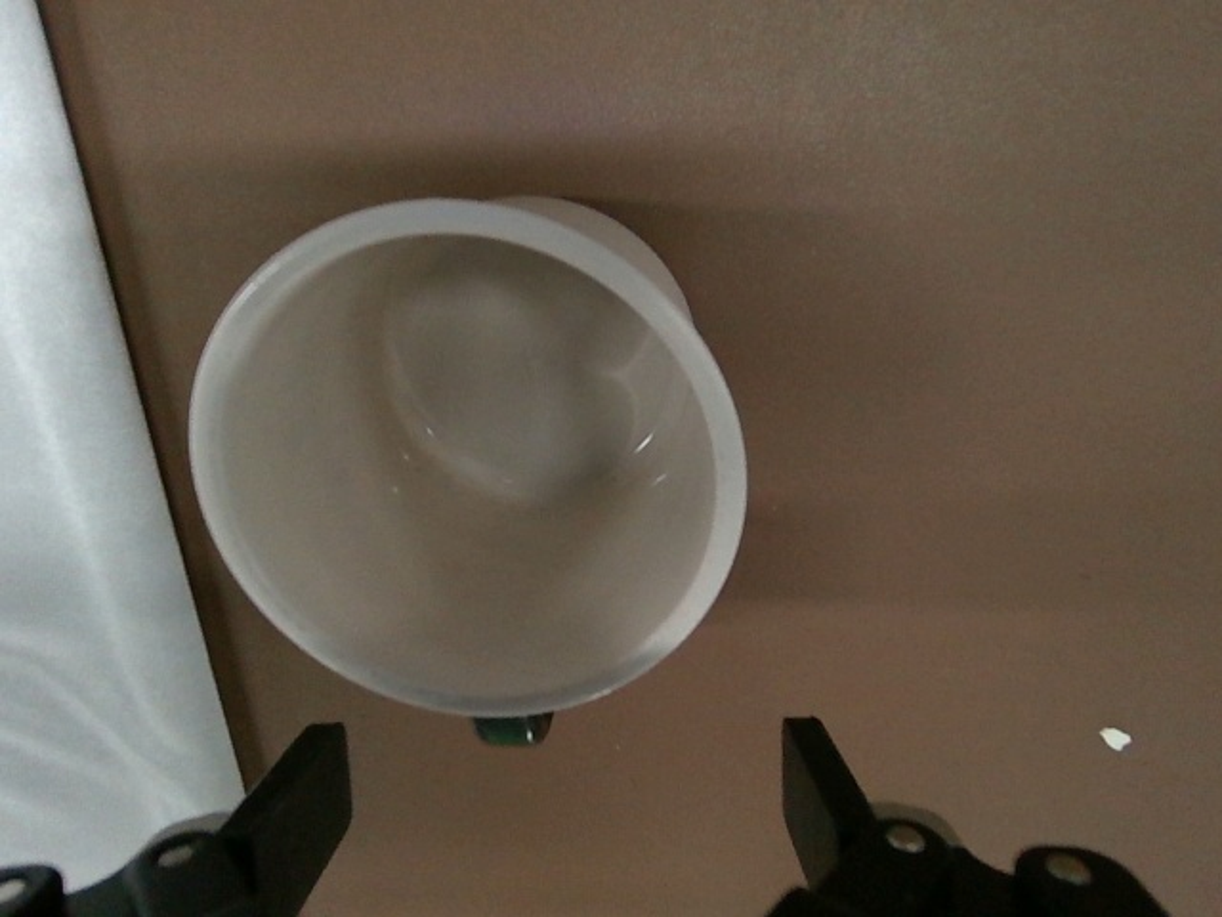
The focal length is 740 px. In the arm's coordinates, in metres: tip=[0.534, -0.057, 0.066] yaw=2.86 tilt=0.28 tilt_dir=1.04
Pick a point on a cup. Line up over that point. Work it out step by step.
Cup: pixel (468, 467)
Spot straight below the gripper: (594, 565)
Gap right in the picture ≈ -0.037 m
Gap up in the picture ≈ 0.033 m
Picture right, in the arm's axes = (cos(yaw), sin(yaw)) = (cos(2.86), sin(2.86)) = (-0.961, 0.278)
Picture up, in the arm's axes = (-sin(yaw), cos(yaw)) = (-0.278, -0.961)
Move = gap right * picture right + gap up * picture up = -0.037 * (-0.961, 0.278) + 0.033 * (-0.278, -0.961) = (0.026, -0.042) m
Goal = tip + move = (0.534, -0.057) + (0.026, -0.042) = (0.560, -0.099) m
Distance to move = sqrt(0.026^2 + (-0.042)^2) = 0.049 m
Already lined up (within 0.02 m)? 0.049 >= 0.02, so no
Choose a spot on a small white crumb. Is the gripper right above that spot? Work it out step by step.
Small white crumb: pixel (1117, 740)
Spot straight below the gripper: (594, 565)
Gap right in the picture ≈ 0.173 m
Gap up in the picture ≈ -0.063 m
Picture right, in the arm's axes = (cos(yaw), sin(yaw)) = (cos(2.86), sin(2.86)) = (-0.961, 0.278)
Picture up, in the arm's axes = (-sin(yaw), cos(yaw)) = (-0.278, -0.961)
Move = gap right * picture right + gap up * picture up = 0.173 * (-0.961, 0.278) + (-0.063) * (-0.278, -0.961) = (-0.149, 0.109) m
Goal = tip + move = (0.534, -0.057) + (-0.149, 0.109) = (0.385, 0.052) m
Distance to move = sqrt((-0.149)^2 + 0.109^2) = 0.185 m
Lined up (within 0.02 m)? 0.185 >= 0.02, so no
